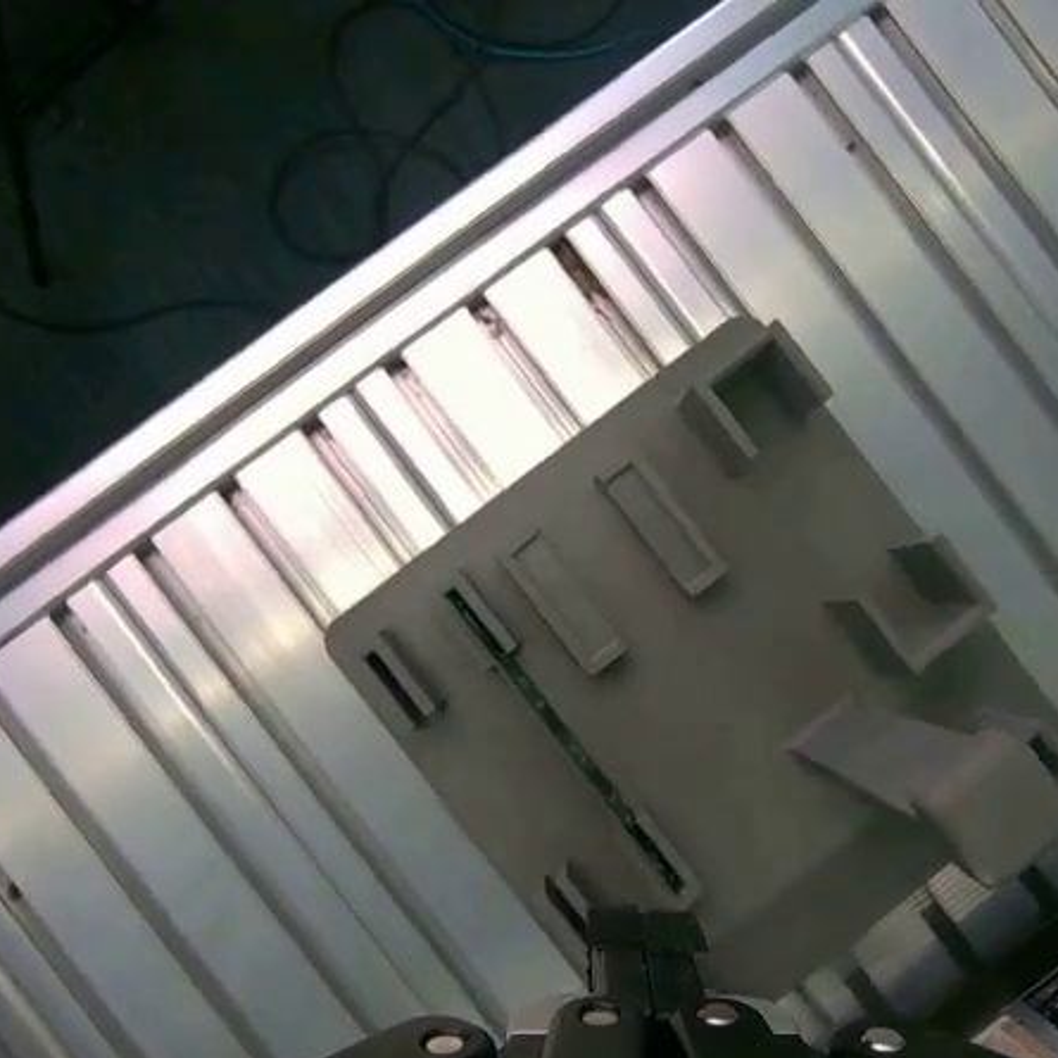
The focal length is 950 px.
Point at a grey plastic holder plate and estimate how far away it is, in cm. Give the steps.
Location: (607, 664)
Edges: (541, 469), (881, 915)
Apparent span = √((881 − 541)² + (915 − 469)²) = 561 px
True span ≈ 21.4 cm
Distance = focal length × true span ÷ apparent span = 950 × 21.4 ÷ 561 = 36.2 cm
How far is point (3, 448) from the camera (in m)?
1.16
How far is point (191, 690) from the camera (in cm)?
36.0
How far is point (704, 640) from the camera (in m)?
0.36
